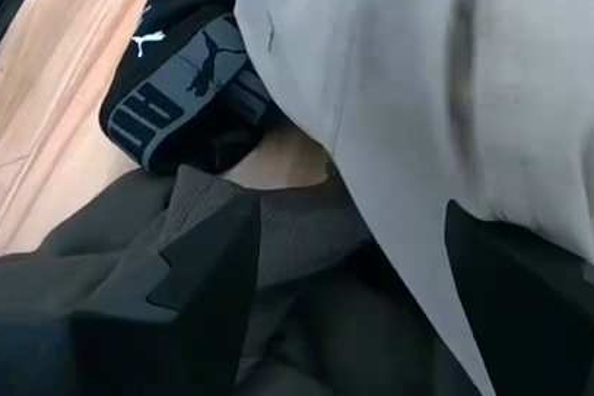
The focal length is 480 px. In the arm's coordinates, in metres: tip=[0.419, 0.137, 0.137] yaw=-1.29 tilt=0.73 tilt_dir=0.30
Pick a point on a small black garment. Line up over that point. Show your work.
Small black garment: pixel (187, 105)
Going straight down, the gripper lands at: (335, 273)
Error right in the picture: about -0.069 m
Error up in the picture: about 0.070 m
Picture right, in the arm's axes = (cos(yaw), sin(yaw)) = (cos(-1.29), sin(-1.29)) = (0.277, -0.961)
Picture up, in the arm's axes = (-sin(yaw), cos(yaw)) = (0.961, 0.277)
Move = error right * picture right + error up * picture up = -0.069 * (0.277, -0.961) + 0.070 * (0.961, 0.277) = (0.048, 0.086) m
Goal = tip + move = (0.419, 0.137) + (0.048, 0.086) = (0.467, 0.223) m
Length of the move = sqrt(0.048^2 + 0.086^2) = 0.098 m
Lined up to begin with (within 0.02 m)? 0.098 >= 0.02, so no
